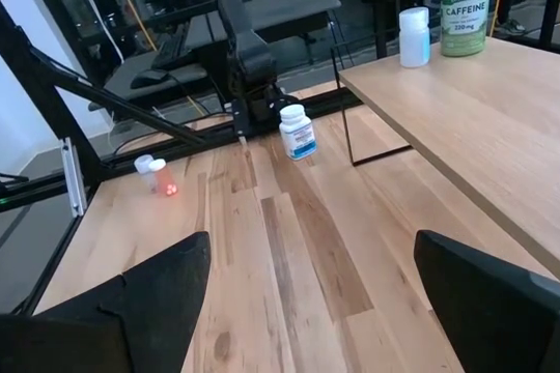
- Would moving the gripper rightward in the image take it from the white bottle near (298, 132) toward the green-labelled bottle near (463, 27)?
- yes
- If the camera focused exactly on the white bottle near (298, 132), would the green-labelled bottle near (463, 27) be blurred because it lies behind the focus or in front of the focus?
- in front of the focus
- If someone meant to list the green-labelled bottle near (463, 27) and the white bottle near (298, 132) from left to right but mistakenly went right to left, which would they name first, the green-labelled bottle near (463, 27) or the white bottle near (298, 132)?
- the green-labelled bottle
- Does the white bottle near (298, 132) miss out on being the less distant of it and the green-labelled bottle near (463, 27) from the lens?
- yes
